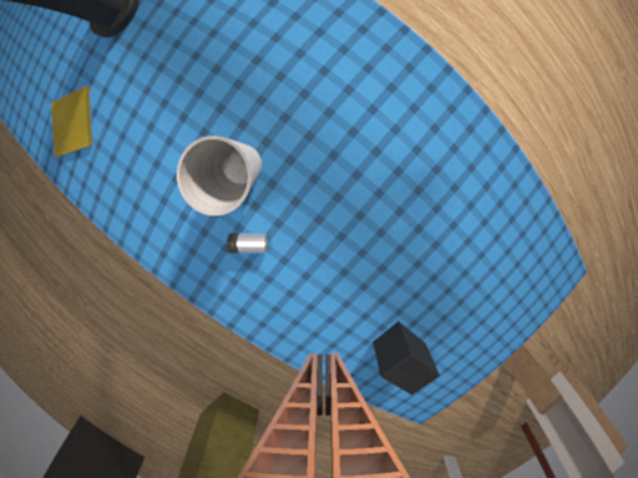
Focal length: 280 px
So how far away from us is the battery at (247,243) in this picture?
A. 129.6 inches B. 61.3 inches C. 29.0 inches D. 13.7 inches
D. 13.7 inches
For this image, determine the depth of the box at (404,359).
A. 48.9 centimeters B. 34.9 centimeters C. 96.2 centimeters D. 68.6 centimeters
B. 34.9 centimeters
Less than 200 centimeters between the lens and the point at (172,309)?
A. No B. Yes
B. Yes
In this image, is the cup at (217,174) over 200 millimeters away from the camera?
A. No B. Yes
B. Yes
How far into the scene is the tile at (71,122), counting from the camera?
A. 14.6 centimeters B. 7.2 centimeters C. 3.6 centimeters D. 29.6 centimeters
D. 29.6 centimeters
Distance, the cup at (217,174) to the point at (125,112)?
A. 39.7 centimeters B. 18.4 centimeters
B. 18.4 centimeters
